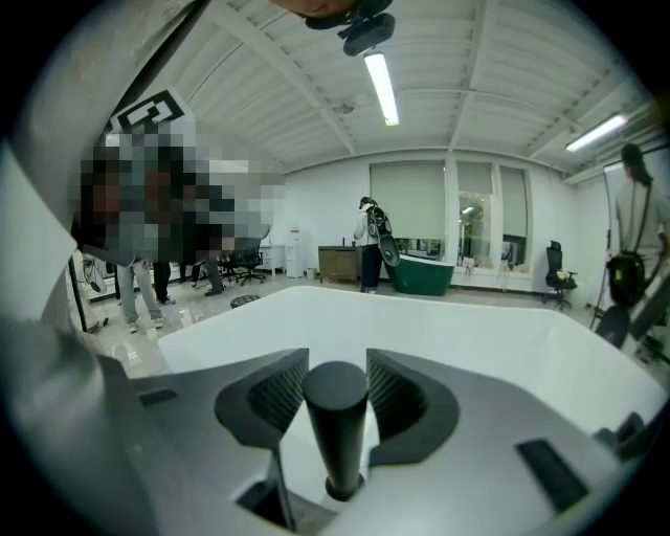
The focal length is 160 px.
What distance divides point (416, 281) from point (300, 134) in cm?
320.6

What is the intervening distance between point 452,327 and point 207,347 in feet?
3.061

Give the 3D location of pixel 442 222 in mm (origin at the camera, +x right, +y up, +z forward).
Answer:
(2016, 920, 2669)

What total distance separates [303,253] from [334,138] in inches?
100.68

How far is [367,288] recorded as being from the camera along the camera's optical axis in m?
2.334

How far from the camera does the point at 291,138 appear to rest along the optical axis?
239.5 cm

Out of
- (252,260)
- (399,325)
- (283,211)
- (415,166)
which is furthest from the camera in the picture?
(283,211)

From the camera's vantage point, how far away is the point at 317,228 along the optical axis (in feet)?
11.798

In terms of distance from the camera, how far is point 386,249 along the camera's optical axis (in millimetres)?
2155

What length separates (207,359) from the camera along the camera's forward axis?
405mm

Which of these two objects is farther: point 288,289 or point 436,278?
point 436,278

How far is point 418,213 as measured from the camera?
281.1 cm

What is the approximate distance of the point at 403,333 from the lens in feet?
2.094

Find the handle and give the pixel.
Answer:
(335,429)

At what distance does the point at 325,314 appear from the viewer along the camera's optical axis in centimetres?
78.3

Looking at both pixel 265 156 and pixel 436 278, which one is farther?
pixel 265 156

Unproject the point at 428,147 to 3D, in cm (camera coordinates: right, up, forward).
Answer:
(163.4, 221.6, 219.1)

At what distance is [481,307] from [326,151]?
371.7 cm
